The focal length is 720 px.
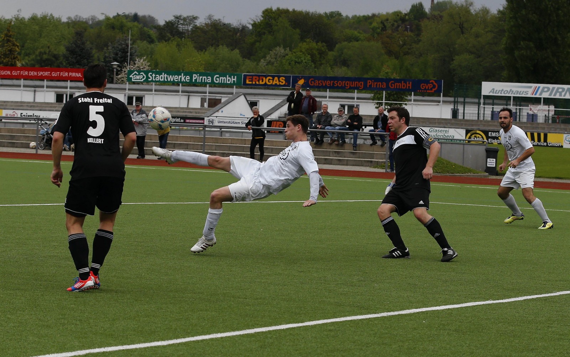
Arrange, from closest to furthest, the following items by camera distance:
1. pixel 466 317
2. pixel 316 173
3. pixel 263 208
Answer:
1. pixel 466 317
2. pixel 316 173
3. pixel 263 208

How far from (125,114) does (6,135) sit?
2701 cm

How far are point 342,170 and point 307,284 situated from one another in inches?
700

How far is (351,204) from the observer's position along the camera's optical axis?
48.6 feet

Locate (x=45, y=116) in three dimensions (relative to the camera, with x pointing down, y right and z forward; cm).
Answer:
(-419, -1619, 4834)

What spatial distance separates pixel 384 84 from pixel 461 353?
44.3 metres

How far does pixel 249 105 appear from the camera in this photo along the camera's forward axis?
5106cm

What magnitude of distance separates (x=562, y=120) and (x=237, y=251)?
47.8 metres

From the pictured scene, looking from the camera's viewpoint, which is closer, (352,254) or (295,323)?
(295,323)

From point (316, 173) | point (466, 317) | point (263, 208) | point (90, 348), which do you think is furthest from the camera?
point (263, 208)

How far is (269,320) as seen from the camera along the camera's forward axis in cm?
532

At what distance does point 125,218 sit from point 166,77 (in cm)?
4263

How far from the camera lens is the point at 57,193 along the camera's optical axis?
1470 centimetres

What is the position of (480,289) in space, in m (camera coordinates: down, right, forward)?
(1.05, 1.86, 6.80)

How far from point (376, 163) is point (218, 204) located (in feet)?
61.8

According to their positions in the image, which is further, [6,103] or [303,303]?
[6,103]

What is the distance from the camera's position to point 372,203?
1527 cm

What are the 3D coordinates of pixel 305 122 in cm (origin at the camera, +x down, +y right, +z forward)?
(-66, 24, 837)

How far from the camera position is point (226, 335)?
16.1 feet

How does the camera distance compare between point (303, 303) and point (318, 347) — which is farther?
point (303, 303)

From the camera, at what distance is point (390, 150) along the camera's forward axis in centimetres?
2495

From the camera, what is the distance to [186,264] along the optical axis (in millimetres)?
7668

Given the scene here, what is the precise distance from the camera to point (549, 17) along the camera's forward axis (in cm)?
6981
